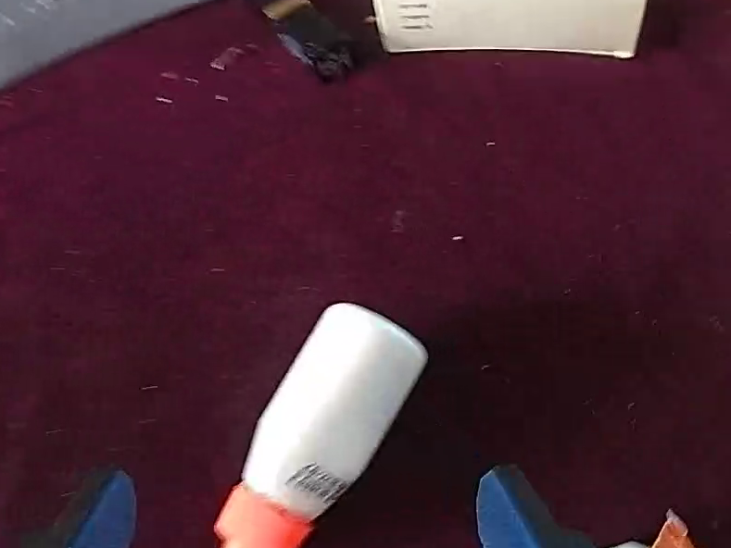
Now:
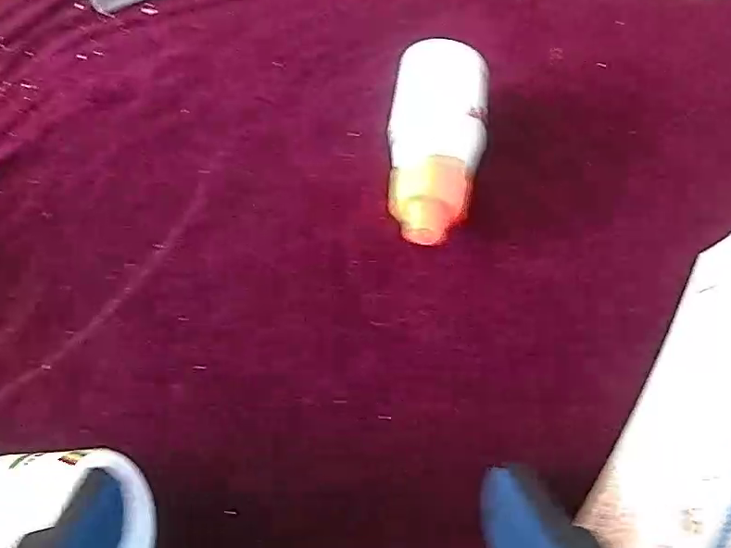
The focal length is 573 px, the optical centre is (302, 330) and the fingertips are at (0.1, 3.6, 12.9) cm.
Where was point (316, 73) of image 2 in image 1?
[121, 259]
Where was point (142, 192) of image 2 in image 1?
out of view
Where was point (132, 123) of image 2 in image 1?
out of view
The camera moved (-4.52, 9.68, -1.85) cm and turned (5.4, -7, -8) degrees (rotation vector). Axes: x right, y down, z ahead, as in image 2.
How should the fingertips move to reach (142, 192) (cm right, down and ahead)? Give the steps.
In image 1: out of view, so can't triangulate
Estimated depth ≈ 21.3 cm
Right of the camera ≈ -6.3 cm
Down from the camera ≈ -5.4 cm
From the fingertips = (right, down, depth) - fingertips = (-6.3, -5.4, 21.3) - (0.1, 3.6, 12.9) = (-6.4, -9.0, 8.4) cm
Between the fingers? no
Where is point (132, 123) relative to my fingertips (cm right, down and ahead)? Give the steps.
In image 1: out of view, so can't triangulate
Estimated depth ≈ 24.4 cm
Right of the camera ≈ -7.8 cm
Down from the camera ≈ -9.6 cm
From the fingertips = (right, down, depth) - fingertips = (-7.8, -9.6, 24.4) - (0.1, 3.6, 12.9) = (-7.9, -13.2, 11.5) cm
Between the fingers? no
